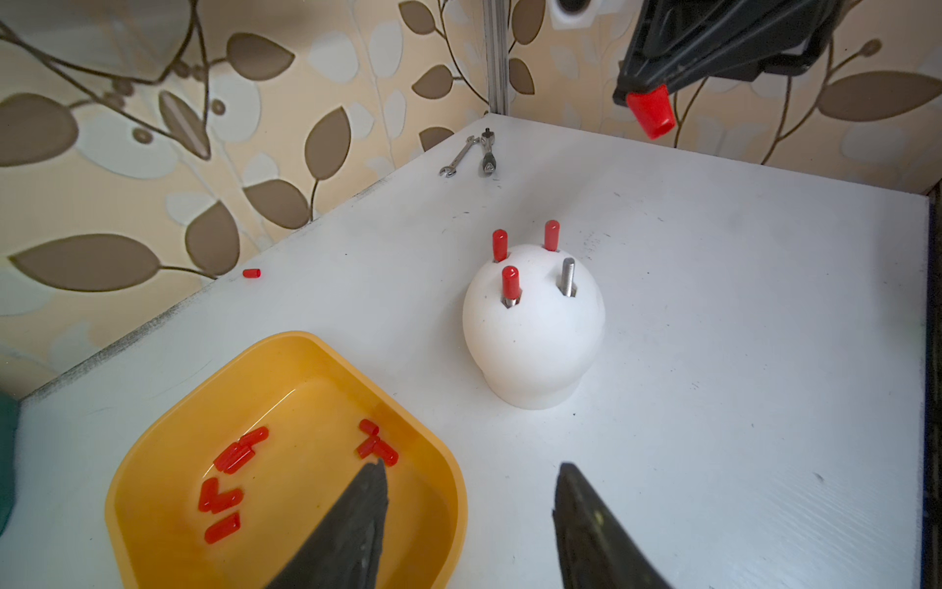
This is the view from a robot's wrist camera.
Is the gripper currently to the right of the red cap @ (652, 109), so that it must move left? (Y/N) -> N.
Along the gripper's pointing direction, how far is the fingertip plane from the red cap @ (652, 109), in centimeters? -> Roughly 9.1 centimeters.
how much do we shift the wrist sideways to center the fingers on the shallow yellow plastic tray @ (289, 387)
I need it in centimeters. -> Left by 17.7 centimeters.
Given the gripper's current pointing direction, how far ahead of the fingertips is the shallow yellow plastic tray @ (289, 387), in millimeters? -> Roughly 187 millimeters.
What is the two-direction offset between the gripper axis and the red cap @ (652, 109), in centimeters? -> Right by 7.6 centimeters, up by 9.0 centimeters.
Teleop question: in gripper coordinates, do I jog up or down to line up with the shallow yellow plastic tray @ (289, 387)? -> Down.
